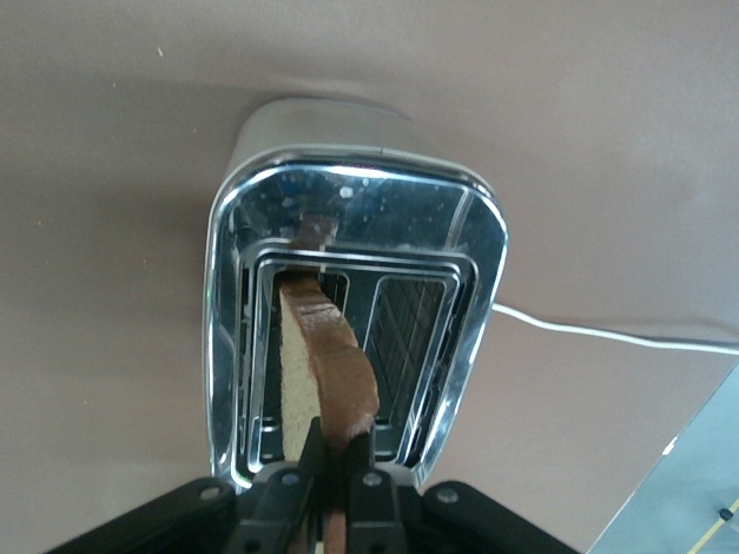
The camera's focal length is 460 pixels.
the surface at (253, 193) camera distance: 7.9 inches
d_depth(the surface at (634, 265), the surface at (350, 76)): 5.4 inches
3D dist the surface at (426, 28) to the surface at (634, 265): 13.3 inches
